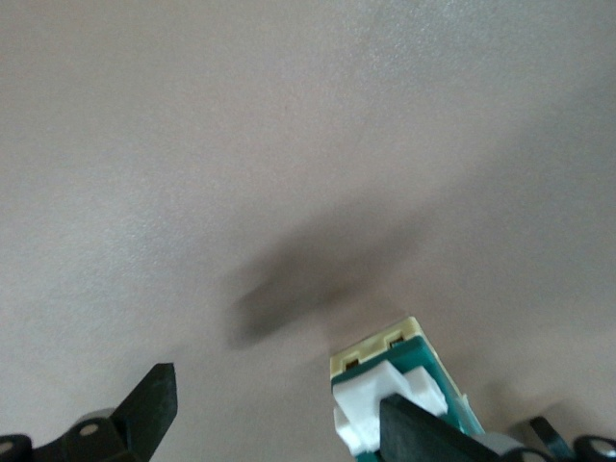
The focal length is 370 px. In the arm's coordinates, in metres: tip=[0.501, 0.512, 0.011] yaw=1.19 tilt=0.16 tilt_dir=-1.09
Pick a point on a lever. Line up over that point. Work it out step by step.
Lever: at (371, 404)
Where the gripper would land: (289, 353)
Offset right in the picture ≈ 0.036 m
Offset up in the picture ≈ 0.001 m
Picture right, in the arm's axes = (cos(yaw), sin(yaw)) = (cos(1.19), sin(1.19)) = (0.372, 0.928)
Picture up, in the arm's axes = (-sin(yaw), cos(yaw)) = (-0.928, 0.372)
Move = offset right × picture right + offset up × picture up = 0.036 × (0.372, 0.928) + 0.001 × (-0.928, 0.372) = (0.012, 0.034) m
New position = tip + move = (0.501, 0.512) + (0.012, 0.034) = (0.513, 0.546) m
Length of the move = √(0.012² + 0.034²) = 0.036 m
Lined up before the move (within 0.02 m)? 0.036 ≥ 0.02, so no
